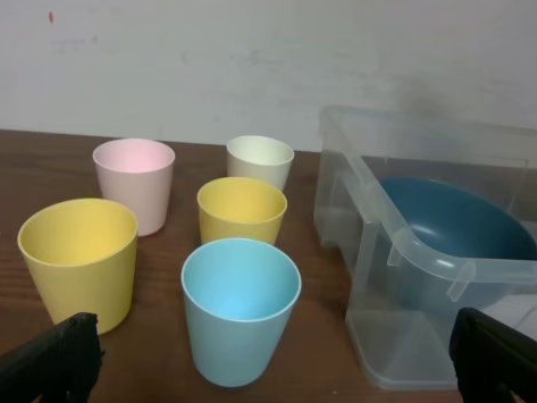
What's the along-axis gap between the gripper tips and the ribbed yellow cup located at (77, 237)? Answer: About 17.8 centimeters
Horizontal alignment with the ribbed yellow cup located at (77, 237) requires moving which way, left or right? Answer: Left
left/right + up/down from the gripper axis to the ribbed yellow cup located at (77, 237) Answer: Left 15.1 centimeters and down 8.4 centimeters
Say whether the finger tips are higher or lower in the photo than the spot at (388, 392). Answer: Higher
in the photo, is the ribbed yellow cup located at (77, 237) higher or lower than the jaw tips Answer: Higher
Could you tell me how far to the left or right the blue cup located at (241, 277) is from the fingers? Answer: Left 2.0 centimeters
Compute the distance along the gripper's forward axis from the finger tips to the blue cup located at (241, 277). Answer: About 15.2 centimeters
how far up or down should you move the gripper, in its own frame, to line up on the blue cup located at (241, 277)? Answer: Down 10.2 centimeters
